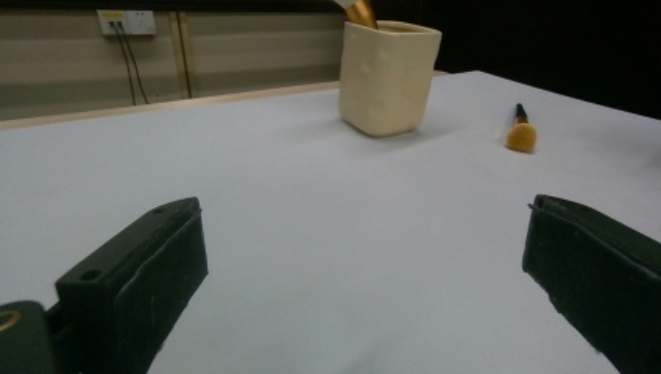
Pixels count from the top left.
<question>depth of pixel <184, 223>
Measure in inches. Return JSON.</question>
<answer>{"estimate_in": 3.2}</answer>
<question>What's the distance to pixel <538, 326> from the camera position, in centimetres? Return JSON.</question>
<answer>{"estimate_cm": 18.4}</answer>
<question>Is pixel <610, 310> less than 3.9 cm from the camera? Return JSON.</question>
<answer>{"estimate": false}</answer>
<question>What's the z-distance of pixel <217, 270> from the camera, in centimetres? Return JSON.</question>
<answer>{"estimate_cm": 20.2}</answer>
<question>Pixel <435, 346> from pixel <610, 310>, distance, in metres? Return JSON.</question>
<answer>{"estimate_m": 0.117}</answer>
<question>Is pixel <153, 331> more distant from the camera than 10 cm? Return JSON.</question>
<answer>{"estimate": false}</answer>
